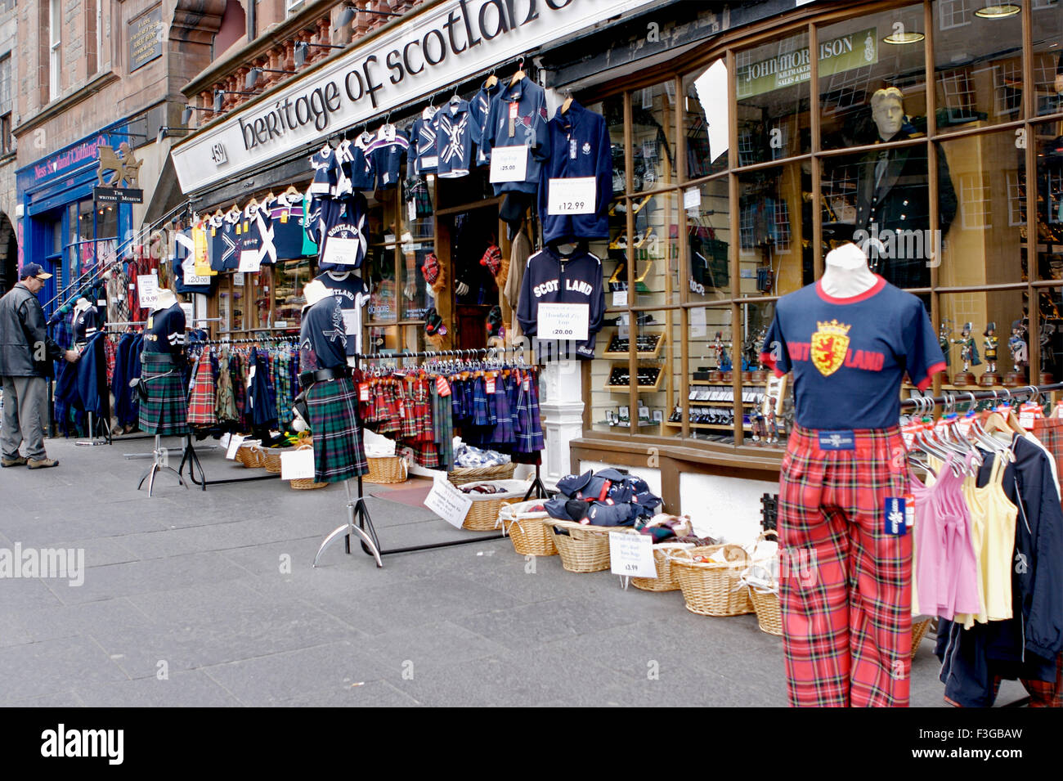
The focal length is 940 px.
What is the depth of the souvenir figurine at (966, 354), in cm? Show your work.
Opposite edges: (966, 322), (967, 385)
Physical size ≈ 36.6 cm
Size in the image = √((967 − 966)² + (385 − 322)²) = 63 px
Depth = focal length × physical size ÷ size in the image = 940 × 36.6 ÷ 63 = 546.1 cm
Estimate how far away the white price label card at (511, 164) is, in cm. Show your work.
Opposite edges: (490, 164), (526, 164)
Physical size ≈ 29.0 cm
Size in the image = 526 − 490 = 36 px
Depth = focal length × physical size ÷ size in the image = 940 × 29.0 ÷ 36 = 757.2 cm
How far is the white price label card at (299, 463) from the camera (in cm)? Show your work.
Opposite edges: (280, 463), (314, 463)
Physical size ≈ 26.6 cm
Size in the image = 314 − 280 = 34 px
Depth = focal length × physical size ÷ size in the image = 940 × 26.6 ÷ 34 = 735.4 cm
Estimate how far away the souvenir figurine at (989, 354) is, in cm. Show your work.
Opposite edges: (990, 322), (990, 386)
Physical size ≈ 36.8 cm
Size in the image = 386 − 322 = 64 px
Depth = focal length × physical size ÷ size in the image = 940 × 36.8 ÷ 64 = 540.5 cm
